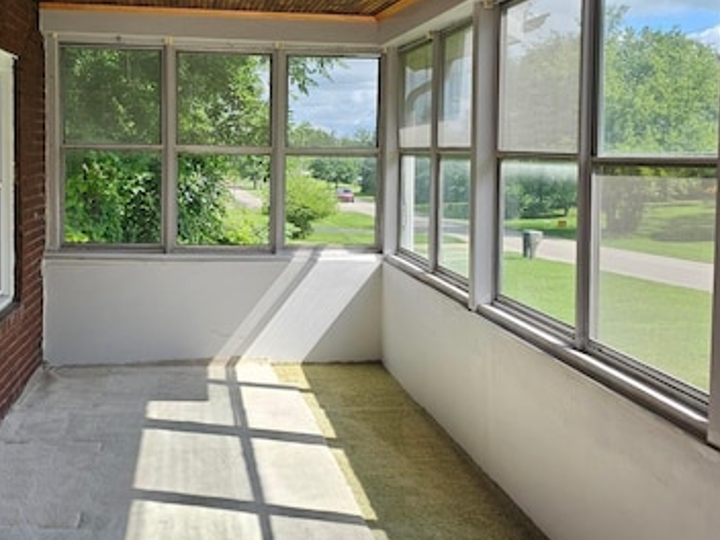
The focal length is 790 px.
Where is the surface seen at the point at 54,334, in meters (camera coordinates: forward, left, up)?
(5.62, 2.23, -0.47)

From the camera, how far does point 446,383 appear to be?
15.4ft

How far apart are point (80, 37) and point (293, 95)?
1623mm

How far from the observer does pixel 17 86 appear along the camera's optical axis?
476 cm

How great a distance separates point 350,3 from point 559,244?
105 inches

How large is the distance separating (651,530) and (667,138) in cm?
127

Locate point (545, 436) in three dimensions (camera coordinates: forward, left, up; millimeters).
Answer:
(3449, -742, -673)

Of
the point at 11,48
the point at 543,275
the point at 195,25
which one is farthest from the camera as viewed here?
the point at 195,25

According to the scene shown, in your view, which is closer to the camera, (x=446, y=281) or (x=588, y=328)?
(x=588, y=328)

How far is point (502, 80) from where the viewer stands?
4.14 metres

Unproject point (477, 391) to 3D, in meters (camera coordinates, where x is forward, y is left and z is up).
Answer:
(4.22, -0.58, -0.61)

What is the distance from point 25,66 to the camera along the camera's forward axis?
4900 millimetres

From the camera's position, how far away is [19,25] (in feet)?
15.4

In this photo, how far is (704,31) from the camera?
8.41ft

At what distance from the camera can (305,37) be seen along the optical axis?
18.9 feet

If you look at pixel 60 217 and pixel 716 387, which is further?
pixel 60 217

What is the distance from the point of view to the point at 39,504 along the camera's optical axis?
11.4 feet

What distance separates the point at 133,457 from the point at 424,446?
1564 mm

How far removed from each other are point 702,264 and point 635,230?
0.42 meters

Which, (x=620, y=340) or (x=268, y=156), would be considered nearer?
(x=620, y=340)

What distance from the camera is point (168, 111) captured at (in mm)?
5650

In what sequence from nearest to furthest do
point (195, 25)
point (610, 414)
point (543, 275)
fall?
point (610, 414) → point (543, 275) → point (195, 25)

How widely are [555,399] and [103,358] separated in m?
3.56
